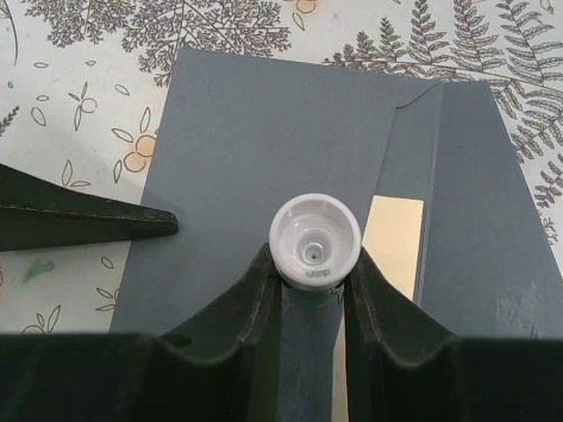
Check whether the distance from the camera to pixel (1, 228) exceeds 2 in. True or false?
True
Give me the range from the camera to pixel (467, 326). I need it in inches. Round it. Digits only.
6
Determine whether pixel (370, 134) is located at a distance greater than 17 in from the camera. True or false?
False
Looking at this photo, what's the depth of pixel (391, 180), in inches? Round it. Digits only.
7
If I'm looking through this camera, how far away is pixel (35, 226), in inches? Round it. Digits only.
6
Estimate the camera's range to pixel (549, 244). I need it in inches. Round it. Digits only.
7
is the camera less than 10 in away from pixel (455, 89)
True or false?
True
